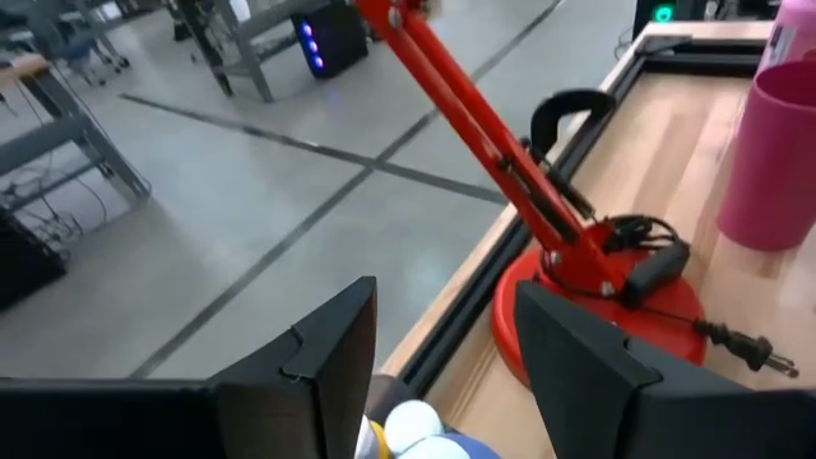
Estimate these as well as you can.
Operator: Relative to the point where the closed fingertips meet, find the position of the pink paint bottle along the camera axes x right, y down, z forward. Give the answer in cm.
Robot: (31.5, -18.1, 24.0)
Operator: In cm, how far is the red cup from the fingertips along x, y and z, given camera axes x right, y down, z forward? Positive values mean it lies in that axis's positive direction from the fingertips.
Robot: (26.4, -3.0, 20.5)
